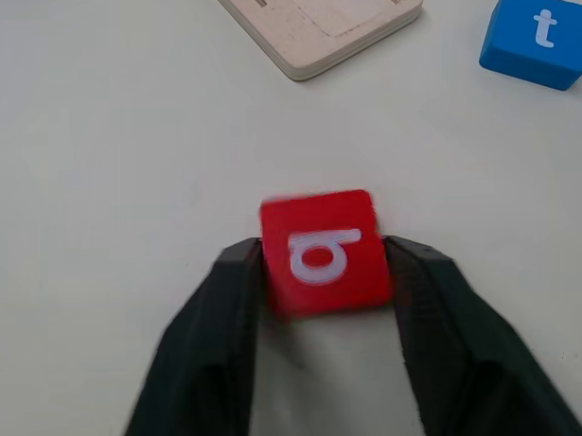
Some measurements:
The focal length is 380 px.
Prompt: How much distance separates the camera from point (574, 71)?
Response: Close to 0.131 m.

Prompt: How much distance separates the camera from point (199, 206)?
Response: Close to 0.118 m.

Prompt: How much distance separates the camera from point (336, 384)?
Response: Close to 0.099 m.

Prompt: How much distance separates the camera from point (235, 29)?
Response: Close to 0.148 m.

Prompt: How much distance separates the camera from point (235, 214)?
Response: Close to 0.115 m.

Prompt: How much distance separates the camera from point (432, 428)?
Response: Close to 0.076 m.

